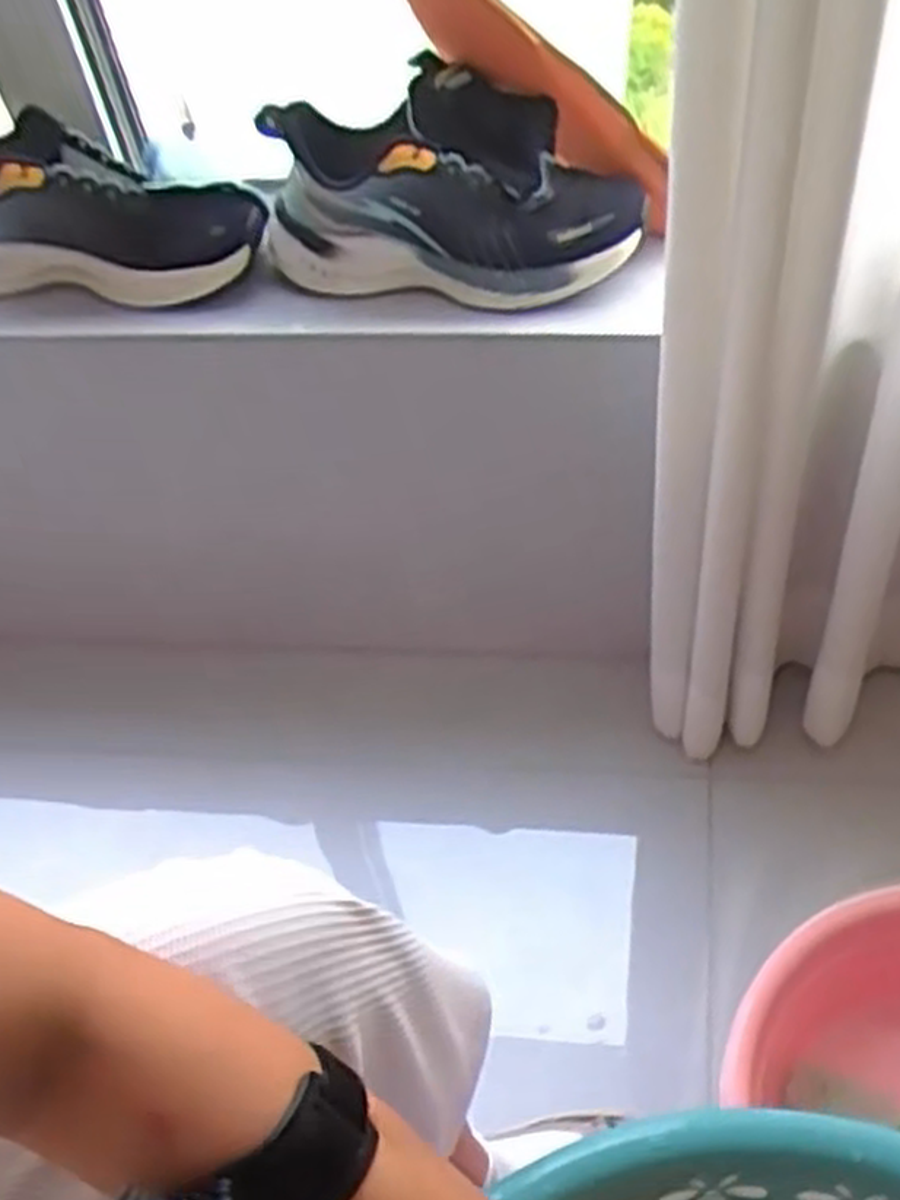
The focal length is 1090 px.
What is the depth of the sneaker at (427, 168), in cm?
77.9
